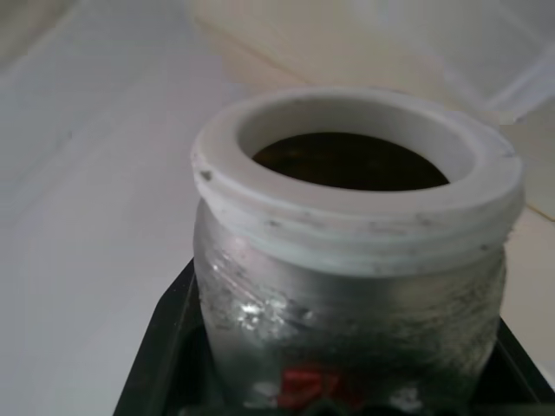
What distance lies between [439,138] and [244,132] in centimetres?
3.6

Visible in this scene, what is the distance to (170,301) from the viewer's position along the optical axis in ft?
0.217

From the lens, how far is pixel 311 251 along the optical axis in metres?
0.060

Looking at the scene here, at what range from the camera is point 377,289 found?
60 millimetres

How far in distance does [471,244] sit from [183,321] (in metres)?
0.054

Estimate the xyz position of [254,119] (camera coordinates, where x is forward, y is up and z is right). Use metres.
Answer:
(0.063, 0.016, -0.004)

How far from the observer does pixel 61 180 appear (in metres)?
0.795

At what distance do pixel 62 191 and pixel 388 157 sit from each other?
0.895m

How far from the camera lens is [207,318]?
6.2 centimetres

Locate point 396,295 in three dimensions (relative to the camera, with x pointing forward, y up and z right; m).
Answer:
(0.061, -0.015, 0.021)

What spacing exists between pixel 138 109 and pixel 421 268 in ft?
2.904

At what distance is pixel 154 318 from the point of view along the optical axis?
6.3 cm

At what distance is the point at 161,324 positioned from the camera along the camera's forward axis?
62mm

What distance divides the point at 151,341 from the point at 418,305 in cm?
4.8

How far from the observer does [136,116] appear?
82.2 centimetres

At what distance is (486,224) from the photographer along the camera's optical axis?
6.1 centimetres

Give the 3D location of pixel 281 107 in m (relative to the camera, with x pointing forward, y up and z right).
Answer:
(0.066, 0.020, 0.001)
